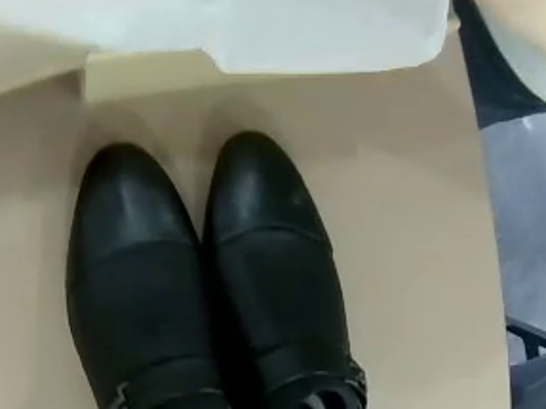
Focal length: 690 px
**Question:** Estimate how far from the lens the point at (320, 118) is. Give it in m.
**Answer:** 0.456 m

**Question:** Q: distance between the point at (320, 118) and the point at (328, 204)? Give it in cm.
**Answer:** 5.6 cm

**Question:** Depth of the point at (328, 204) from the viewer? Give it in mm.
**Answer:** 454 mm

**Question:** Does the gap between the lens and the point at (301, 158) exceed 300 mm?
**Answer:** yes

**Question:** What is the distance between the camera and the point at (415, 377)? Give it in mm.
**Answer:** 462 mm

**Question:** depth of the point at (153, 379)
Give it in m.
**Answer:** 0.347 m

